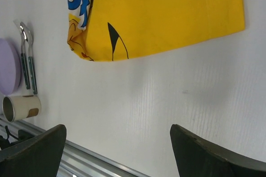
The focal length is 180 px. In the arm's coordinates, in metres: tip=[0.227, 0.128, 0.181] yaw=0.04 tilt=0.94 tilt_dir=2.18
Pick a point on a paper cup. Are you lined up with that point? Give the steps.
Paper cup: at (21, 107)
Going straight down, the gripper lands at: (181, 105)
Gap right in the picture ≈ -0.430 m
Gap up in the picture ≈ -0.039 m
Picture right, in the arm's axes = (cos(yaw), sin(yaw)) = (cos(0.04), sin(0.04)) = (0.999, 0.040)
Picture up, in the arm's axes = (-sin(yaw), cos(yaw)) = (-0.040, 0.999)
Move = gap right * picture right + gap up * picture up = -0.430 * (0.999, 0.040) + (-0.039) * (-0.040, 0.999) = (-0.428, -0.056) m
Target = tip + move = (0.227, 0.128) + (-0.428, -0.056) = (-0.201, 0.072) m
Length of the move = sqrt((-0.428)^2 + (-0.056)^2) = 0.432 m
Lined up (within 0.02 m)? 0.432 >= 0.02, so no
